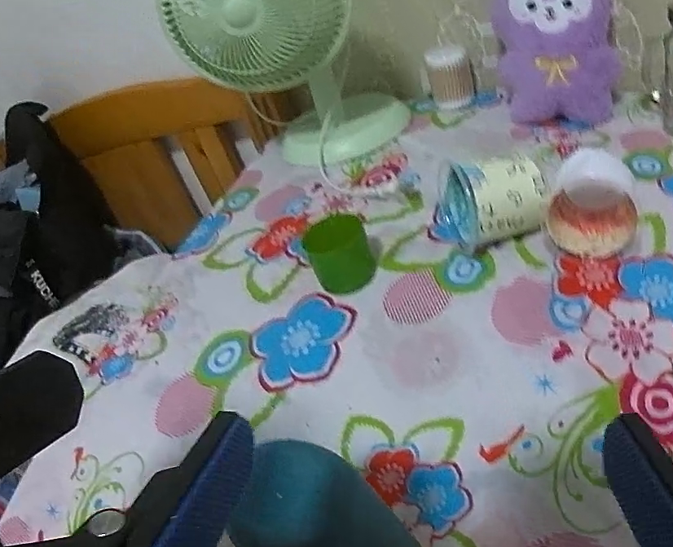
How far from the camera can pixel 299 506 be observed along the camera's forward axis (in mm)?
162

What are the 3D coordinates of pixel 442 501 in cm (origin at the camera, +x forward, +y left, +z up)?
(25.0, -5.4, -12.5)

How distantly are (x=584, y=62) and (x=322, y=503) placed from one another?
0.50 m

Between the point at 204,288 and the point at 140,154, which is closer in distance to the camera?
the point at 204,288

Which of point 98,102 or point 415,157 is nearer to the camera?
point 415,157

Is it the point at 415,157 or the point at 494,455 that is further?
the point at 415,157

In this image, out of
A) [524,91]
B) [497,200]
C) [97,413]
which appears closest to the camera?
[497,200]

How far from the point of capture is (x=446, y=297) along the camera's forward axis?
1.203 ft

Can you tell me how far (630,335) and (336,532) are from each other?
234mm

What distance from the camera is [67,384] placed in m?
0.10

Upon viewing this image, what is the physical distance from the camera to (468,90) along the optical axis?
0.60 meters

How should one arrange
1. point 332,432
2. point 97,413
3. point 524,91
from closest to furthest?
point 332,432
point 97,413
point 524,91

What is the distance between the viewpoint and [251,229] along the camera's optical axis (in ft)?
1.75

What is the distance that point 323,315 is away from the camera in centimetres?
39.6

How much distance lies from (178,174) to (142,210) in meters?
0.15

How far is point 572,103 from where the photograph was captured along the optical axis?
48.0cm

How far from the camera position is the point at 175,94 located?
77.5cm

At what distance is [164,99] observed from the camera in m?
0.79

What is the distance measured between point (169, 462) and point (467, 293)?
25.3cm

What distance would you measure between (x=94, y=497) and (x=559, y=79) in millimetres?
584

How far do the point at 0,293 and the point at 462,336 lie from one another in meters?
0.97

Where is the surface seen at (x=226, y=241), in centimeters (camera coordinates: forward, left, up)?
(53.3, 11.9, 3.4)

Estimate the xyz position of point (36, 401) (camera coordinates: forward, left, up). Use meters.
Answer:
(0.092, 0.066, -0.026)
